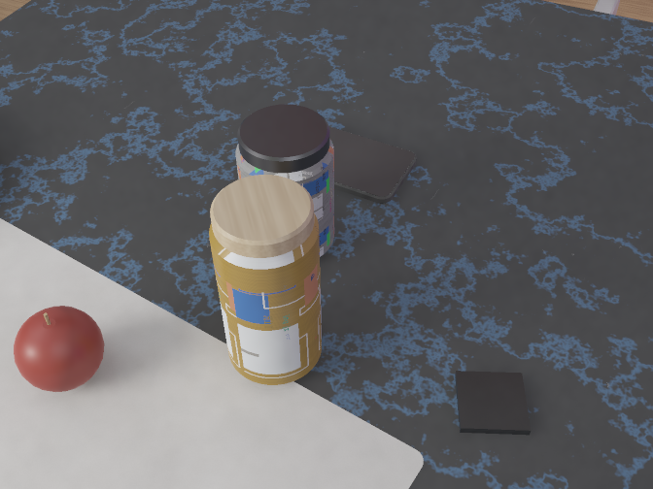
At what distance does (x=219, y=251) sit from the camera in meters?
0.485

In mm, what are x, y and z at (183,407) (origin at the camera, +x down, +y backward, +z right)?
(117, -559, -103)

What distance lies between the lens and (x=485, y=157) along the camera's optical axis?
75.2 cm

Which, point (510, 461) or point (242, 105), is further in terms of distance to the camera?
point (242, 105)

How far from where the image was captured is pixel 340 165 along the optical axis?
2.405 ft

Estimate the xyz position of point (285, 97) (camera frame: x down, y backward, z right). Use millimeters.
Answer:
(-156, -825, -44)

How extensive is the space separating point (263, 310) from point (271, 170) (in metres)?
0.123

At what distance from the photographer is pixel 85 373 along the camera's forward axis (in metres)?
0.548

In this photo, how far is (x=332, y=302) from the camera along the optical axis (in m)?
0.626

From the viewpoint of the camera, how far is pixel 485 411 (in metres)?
0.547

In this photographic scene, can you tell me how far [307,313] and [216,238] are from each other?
8.6 cm

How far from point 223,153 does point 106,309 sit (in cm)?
21.1

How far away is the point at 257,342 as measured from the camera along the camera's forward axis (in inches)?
20.85

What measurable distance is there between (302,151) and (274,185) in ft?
0.273

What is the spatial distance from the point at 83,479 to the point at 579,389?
0.352 m

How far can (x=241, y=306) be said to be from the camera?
0.506 m

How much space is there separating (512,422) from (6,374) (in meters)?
0.370

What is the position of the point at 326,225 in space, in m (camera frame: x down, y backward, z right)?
(-0.015, -0.637, 0.000)

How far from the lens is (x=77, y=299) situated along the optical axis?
2.070 feet
